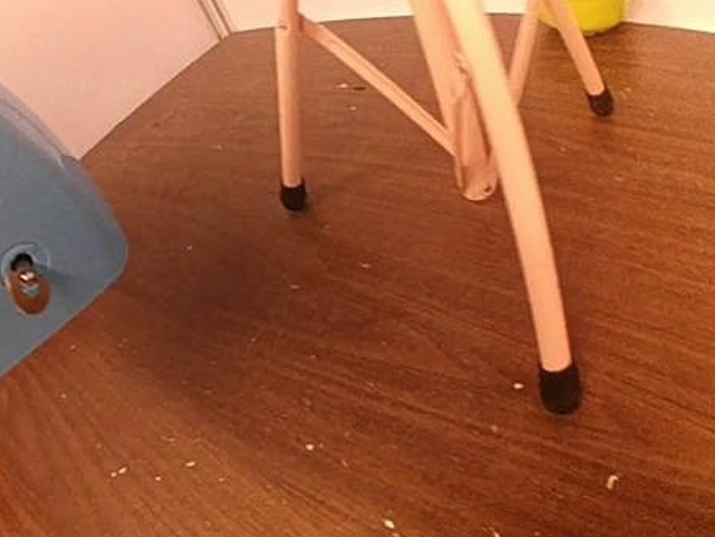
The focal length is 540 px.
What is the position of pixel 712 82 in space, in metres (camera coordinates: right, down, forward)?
(0.300, -0.159, 0.365)

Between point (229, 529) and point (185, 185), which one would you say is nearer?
point (229, 529)

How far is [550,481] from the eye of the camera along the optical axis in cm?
21.4

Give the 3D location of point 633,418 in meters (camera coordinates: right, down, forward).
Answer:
(0.129, 0.067, 0.219)

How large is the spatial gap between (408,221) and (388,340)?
0.317 ft

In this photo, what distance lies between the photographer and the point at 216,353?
0.33 metres

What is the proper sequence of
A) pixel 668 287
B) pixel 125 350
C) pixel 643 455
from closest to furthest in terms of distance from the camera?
pixel 643 455, pixel 668 287, pixel 125 350

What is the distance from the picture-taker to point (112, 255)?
0.630ft

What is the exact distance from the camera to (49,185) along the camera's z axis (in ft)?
0.52

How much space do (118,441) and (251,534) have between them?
0.12 meters

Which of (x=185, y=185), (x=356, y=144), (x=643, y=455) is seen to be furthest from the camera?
(x=185, y=185)

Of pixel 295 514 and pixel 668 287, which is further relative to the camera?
pixel 668 287

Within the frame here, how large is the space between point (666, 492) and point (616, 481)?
0.02 meters

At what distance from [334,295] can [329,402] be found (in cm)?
7.6

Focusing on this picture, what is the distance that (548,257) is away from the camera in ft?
0.67

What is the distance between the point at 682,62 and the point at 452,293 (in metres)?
0.32

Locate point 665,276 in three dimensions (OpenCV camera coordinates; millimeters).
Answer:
(172, 2, 265)

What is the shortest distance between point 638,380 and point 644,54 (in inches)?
13.30

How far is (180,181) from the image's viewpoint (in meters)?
0.50

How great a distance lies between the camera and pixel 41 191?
0.514 ft

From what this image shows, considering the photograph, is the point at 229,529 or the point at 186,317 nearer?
the point at 229,529

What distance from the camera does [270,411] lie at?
286 mm

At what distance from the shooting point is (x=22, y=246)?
158 mm
